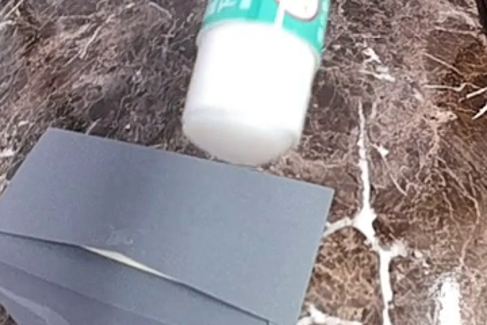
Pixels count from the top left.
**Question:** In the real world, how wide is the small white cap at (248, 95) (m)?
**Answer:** 0.020 metres

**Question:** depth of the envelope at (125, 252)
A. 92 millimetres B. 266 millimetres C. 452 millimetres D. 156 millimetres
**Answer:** B. 266 millimetres

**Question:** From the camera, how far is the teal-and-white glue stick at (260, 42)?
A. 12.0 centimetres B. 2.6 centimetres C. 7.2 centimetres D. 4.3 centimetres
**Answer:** C. 7.2 centimetres

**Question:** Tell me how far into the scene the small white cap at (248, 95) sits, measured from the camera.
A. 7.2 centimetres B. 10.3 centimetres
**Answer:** A. 7.2 centimetres

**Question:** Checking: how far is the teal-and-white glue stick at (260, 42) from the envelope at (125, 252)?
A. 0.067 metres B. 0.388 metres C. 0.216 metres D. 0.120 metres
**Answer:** C. 0.216 metres

